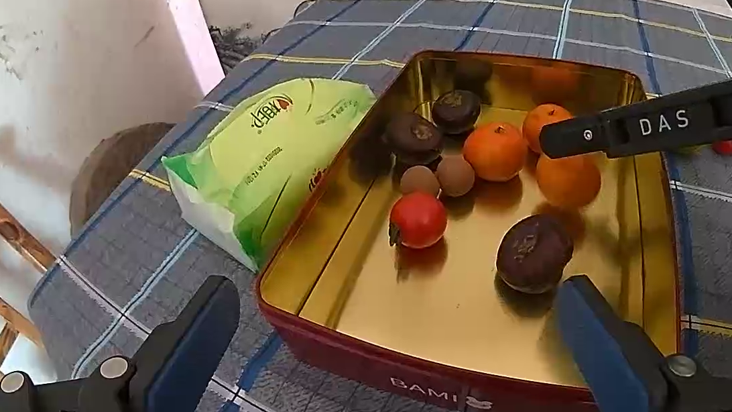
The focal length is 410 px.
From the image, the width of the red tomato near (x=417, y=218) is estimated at 3.1 cm.
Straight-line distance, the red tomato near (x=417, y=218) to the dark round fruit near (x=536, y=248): 6.4 cm.
